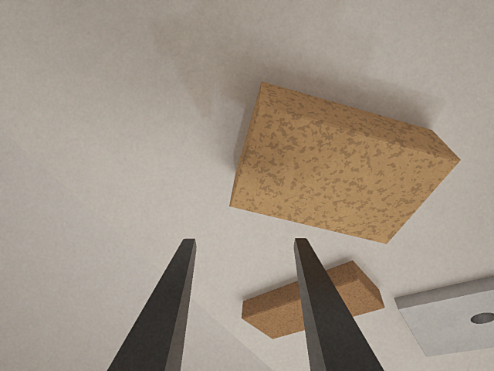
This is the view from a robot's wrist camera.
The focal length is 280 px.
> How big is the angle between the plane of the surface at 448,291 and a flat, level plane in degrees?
90
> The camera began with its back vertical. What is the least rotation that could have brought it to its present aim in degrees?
52
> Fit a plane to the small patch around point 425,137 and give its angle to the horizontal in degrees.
90
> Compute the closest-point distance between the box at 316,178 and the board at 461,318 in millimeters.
104
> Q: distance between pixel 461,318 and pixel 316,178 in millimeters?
200
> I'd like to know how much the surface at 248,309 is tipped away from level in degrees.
90
